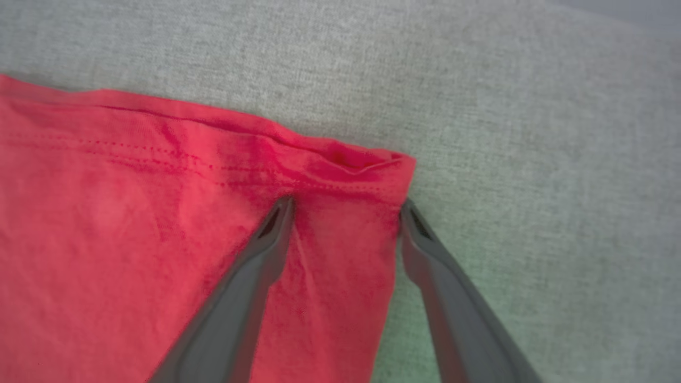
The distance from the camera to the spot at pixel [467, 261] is 10.9 cm.
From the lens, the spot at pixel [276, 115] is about 11.5 cm away.
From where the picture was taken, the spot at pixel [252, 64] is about 11.7 cm away.
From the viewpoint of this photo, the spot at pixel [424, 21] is 11.3 cm away.
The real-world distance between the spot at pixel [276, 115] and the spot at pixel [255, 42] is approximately 3.5 cm.
